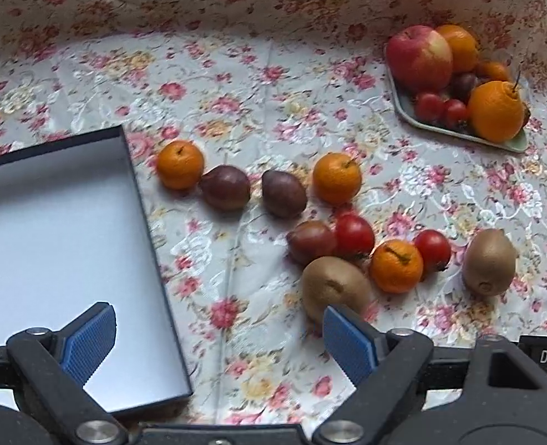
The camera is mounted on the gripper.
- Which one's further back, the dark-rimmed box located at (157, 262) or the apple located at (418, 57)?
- the apple
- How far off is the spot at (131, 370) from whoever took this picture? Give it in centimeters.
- 26.3 cm
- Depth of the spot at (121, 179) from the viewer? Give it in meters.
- 0.332 m
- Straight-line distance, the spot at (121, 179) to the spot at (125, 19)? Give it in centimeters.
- 23.4 cm
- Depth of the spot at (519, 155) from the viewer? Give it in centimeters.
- 43.8 cm
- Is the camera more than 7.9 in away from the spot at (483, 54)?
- yes
